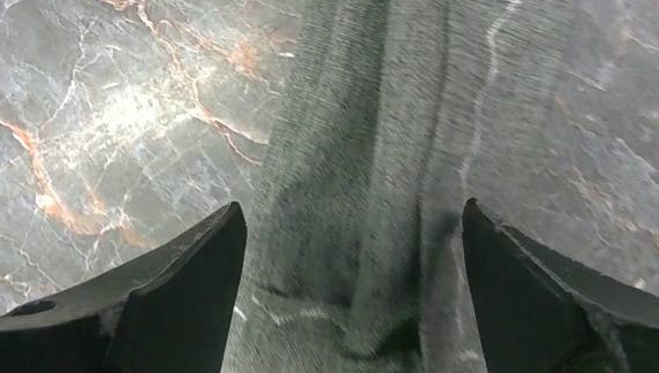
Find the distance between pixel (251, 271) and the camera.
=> 194 mm.
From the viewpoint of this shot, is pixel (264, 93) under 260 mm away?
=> Yes.
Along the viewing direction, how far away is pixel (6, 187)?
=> 193 mm.
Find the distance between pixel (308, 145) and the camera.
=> 187 mm.
